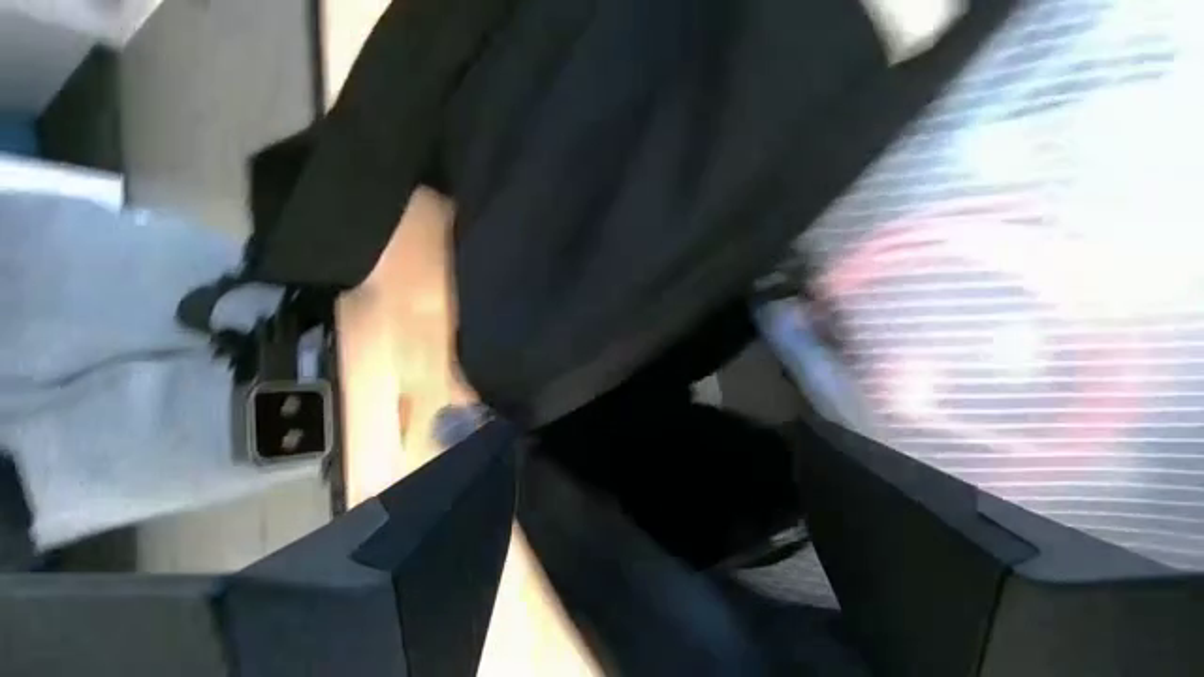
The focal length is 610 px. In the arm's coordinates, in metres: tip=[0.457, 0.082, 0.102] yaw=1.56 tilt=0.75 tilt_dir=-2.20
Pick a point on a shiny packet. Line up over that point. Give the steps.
Shiny packet: pixel (1056, 283)
Where the gripper would land: (838, 411)
Offset right in the image ≈ 0.058 m
Offset up in the image ≈ 0.037 m
Image right, in the arm's axes = (cos(yaw), sin(yaw)) = (cos(1.56), sin(1.56)) = (0.011, 1.000)
Image up, in the arm's axes = (-sin(yaw), cos(yaw)) = (-1.000, 0.011)
Move = offset right × image right + offset up × image up = 0.058 × (0.011, 1.000) + 0.037 × (-1.000, 0.011) = (-0.036, 0.058) m
New position = tip + move = (0.457, 0.082) + (-0.036, 0.058) = (0.421, 0.140) m
Length of the move = √((-0.036)² + 0.058²) = 0.068 m
Lined up before moving (within 0.02 m)? 0.068 ≥ 0.02, so no
